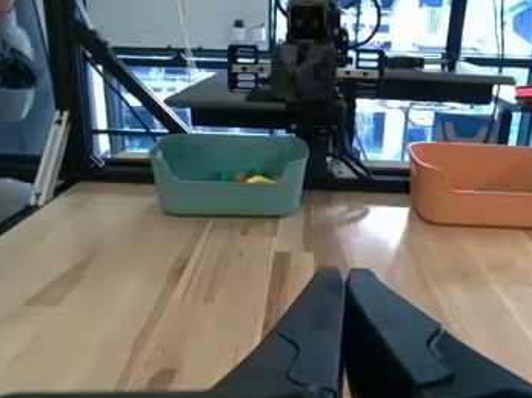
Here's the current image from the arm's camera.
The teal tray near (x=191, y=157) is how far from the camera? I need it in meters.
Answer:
Its depth is about 0.724 m.
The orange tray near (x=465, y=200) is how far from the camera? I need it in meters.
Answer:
Its depth is about 0.620 m.
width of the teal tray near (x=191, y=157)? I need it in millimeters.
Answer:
That'd be about 184 mm.
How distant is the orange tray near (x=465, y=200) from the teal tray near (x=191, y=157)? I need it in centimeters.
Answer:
About 38.0 cm, straight-line.
